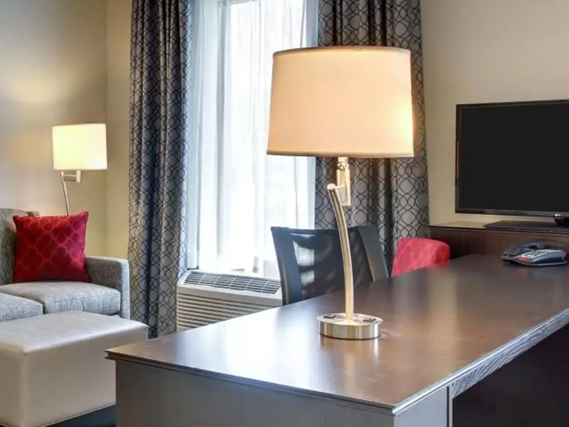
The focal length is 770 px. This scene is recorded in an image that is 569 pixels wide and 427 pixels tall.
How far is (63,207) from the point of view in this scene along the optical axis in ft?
17.1

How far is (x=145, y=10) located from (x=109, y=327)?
8.46ft

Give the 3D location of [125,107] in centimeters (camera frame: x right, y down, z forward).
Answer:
(-116, -77, 545)

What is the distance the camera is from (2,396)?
3.03 m

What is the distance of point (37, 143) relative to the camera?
5.01 meters

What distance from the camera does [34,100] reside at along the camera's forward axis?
4964 mm

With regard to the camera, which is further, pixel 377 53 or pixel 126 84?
pixel 126 84

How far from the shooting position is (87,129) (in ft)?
15.5

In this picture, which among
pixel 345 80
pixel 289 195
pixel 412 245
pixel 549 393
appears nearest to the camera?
pixel 345 80

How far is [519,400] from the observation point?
302cm

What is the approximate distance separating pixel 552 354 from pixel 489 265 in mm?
528

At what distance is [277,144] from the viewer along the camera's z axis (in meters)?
1.79

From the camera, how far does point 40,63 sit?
499cm

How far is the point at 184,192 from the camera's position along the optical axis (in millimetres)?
4984

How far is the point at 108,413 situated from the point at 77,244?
1.34 meters

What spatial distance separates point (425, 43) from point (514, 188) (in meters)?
0.97

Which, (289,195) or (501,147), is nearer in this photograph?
(501,147)

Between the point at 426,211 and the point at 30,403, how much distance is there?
2.27m

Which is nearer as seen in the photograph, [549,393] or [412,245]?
[549,393]

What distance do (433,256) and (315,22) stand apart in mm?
1627

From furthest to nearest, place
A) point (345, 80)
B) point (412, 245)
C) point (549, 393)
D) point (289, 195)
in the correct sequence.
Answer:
point (289, 195) > point (412, 245) > point (549, 393) > point (345, 80)

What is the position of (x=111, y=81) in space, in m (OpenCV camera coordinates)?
(-1.29, -0.98, 5.52)

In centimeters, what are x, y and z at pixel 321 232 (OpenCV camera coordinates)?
(13, 7, 286)
